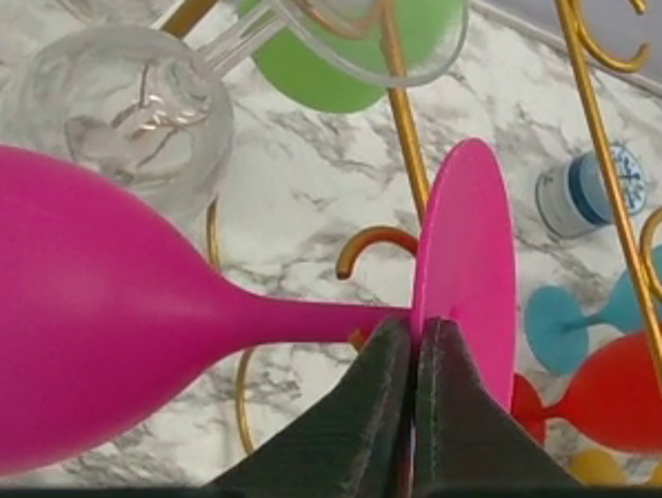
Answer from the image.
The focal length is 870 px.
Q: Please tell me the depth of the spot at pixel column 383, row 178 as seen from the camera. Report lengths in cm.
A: It's roughly 65.0 centimeters from the lens.
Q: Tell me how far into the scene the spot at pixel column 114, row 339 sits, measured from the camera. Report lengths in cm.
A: The camera is 14.4 centimeters from the spot at pixel column 114, row 339.
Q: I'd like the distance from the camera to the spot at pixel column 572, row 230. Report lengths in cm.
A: 72.7 centimeters.
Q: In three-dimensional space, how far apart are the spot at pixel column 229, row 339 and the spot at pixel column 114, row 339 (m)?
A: Somewhere around 0.019 meters.
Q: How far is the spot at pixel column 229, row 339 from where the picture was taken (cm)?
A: Depth: 15.2 centimeters.
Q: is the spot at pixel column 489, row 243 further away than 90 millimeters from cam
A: yes
